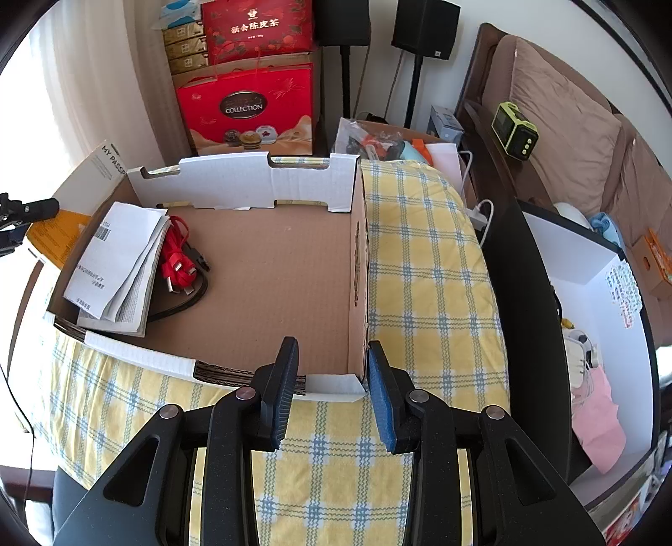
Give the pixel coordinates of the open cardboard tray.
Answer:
[357,269]

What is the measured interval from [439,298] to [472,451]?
15.1cm

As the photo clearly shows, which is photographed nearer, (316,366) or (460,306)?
(316,366)

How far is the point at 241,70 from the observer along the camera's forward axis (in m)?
0.436

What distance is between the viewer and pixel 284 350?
0.105 meters

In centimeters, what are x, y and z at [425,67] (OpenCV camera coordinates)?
(35.0, -77.2, 65.7)

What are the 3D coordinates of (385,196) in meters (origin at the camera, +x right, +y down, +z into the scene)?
(0.060, -0.088, 0.262)

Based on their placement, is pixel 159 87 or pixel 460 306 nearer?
pixel 460 306

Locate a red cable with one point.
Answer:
[179, 260]

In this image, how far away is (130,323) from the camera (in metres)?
0.141

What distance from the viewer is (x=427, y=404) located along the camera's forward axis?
0.073 m

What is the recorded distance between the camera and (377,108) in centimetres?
82.1

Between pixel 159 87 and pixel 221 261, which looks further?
pixel 159 87

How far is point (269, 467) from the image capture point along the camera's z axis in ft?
0.422

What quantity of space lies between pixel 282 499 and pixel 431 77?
1130 mm

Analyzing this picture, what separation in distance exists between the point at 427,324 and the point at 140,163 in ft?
2.158

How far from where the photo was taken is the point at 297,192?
8.80 inches

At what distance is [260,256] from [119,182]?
0.597 feet

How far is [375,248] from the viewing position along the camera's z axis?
0.736 feet
